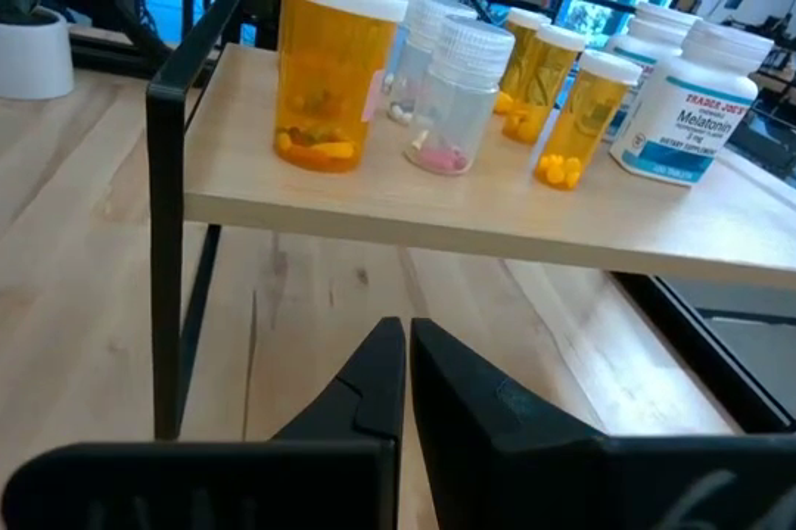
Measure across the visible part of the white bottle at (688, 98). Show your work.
Actual size ≈ 5.4 cm
Edges: (654, 75), (734, 129)
Size in the image = sqrt((734 - 654)^2 + (129 - 75)^2) = 97 px
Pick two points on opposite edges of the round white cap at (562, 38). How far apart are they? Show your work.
Actual size ≈ 2.5 cm
Edges: (539, 32), (586, 44)
Size in the image = sqrt((586 - 539)^2 + (44 - 32)^2) = 49 px
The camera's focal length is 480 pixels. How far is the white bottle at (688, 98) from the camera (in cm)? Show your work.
Distance = focal length * actual size / size in the image = 480 * 5.4 / 97 = 26.7 cm
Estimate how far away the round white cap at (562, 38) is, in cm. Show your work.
Distance = focal length * actual size / size in the image = 480 * 2.5 / 49 = 24.5 cm
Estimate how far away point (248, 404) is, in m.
0.268
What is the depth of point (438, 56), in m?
0.196
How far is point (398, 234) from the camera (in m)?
0.181
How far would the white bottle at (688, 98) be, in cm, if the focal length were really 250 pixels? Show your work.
Distance = focal length * actual size / size in the image = 250 * 5.4 / 97 = 13.9 cm
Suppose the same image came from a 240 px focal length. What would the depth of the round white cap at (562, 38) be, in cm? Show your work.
Distance = focal length * actual size / size in the image = 240 * 2.5 / 49 = 12.2 cm
